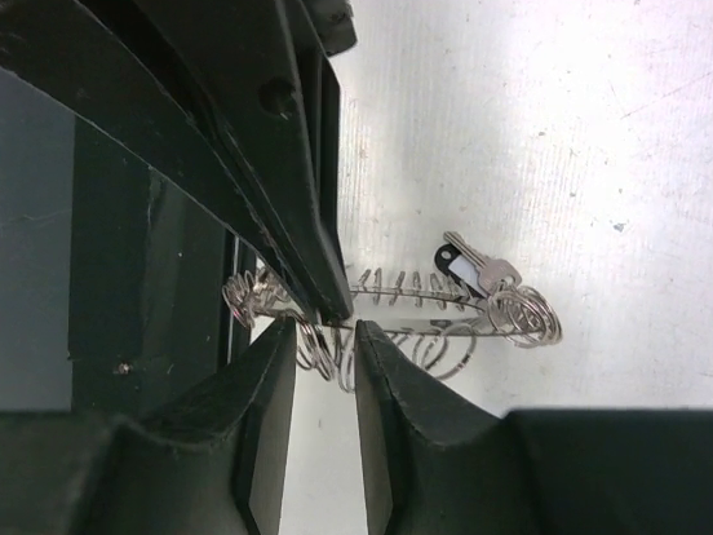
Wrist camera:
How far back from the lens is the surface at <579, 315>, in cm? The depth is 30.2 centimeters.
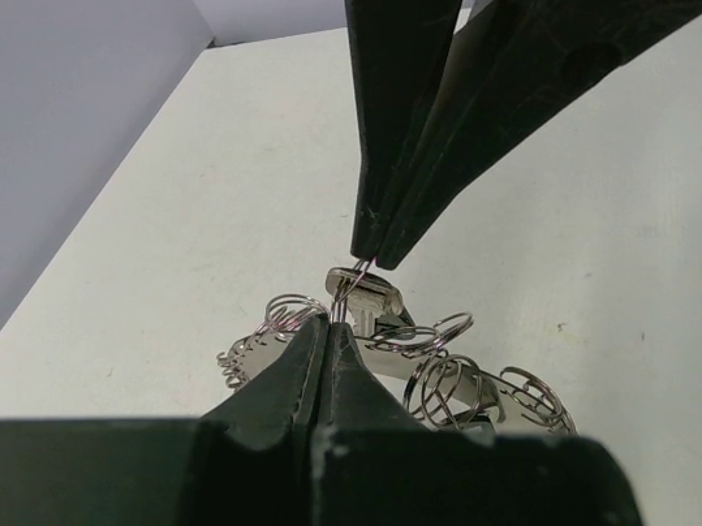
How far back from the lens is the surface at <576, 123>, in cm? The depth is 46.0 centimeters.
